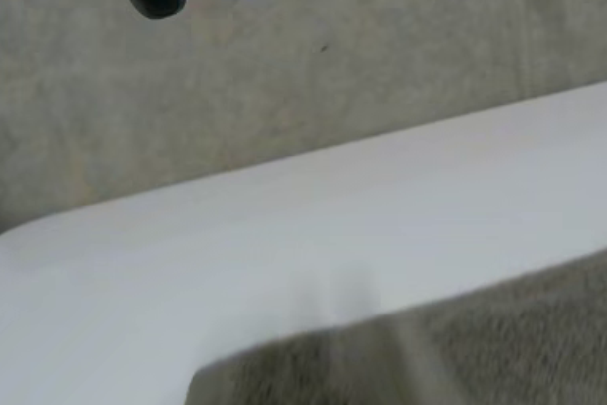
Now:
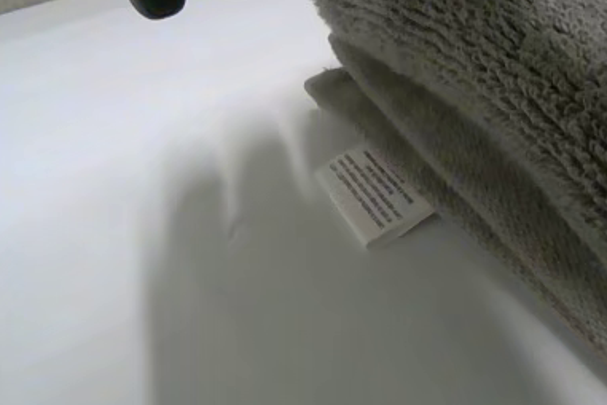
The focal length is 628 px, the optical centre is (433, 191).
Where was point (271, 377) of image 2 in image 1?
out of view
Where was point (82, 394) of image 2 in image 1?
out of view
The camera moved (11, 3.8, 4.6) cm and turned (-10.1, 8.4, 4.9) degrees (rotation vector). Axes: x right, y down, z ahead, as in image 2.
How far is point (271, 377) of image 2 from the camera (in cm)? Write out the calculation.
In image 1: out of view, so can't triangulate
Depth ≈ 26.5 cm
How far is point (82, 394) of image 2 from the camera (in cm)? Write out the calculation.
In image 1: out of view, so can't triangulate
Depth ≈ 26.5 cm
